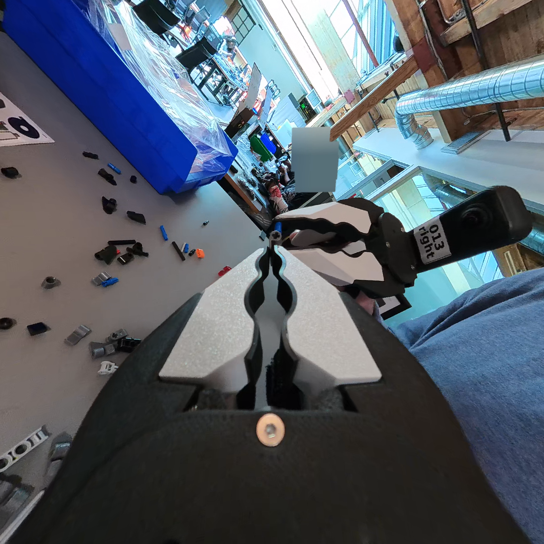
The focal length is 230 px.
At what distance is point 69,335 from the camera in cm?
17.9

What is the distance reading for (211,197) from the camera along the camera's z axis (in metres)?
0.509

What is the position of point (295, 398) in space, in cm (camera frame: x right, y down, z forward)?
(3.0, 15.6, 28.2)

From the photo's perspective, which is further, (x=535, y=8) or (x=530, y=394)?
(x=535, y=8)

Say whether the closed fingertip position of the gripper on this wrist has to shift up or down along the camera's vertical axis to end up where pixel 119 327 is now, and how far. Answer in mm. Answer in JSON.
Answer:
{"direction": "down", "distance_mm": 68}

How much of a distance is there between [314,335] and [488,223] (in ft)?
0.606

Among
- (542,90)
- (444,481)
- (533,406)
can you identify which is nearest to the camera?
(444,481)

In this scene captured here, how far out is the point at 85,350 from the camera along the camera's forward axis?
18.4 centimetres

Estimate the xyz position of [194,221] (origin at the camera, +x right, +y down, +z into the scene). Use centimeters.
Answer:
(-13.8, -8.9, 40.4)

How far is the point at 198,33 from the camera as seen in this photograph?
15.385ft

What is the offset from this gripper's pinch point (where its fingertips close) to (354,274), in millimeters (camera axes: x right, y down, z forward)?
(63, 18, 25)

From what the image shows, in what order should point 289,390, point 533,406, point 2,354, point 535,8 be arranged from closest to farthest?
1. point 2,354
2. point 533,406
3. point 289,390
4. point 535,8

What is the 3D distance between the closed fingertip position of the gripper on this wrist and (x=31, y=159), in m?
0.277

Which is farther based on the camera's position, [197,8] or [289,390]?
[197,8]

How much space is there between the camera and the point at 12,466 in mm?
129

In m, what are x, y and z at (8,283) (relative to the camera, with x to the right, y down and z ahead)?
(-0.196, 0.008, 0.169)

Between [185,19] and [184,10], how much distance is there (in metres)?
0.251

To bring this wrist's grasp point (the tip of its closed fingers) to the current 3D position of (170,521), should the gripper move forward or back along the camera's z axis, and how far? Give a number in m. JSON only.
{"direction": "back", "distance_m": 0.114}

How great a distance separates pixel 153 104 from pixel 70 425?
0.355m

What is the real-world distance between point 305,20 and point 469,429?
23.425 feet

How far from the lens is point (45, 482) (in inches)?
5.30

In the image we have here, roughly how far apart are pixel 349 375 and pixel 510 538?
1.40 inches

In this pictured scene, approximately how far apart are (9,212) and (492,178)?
351.7 cm

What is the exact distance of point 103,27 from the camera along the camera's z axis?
0.301m

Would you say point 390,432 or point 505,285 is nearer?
point 390,432

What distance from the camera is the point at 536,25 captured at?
2194mm

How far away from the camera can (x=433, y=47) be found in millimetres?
2865
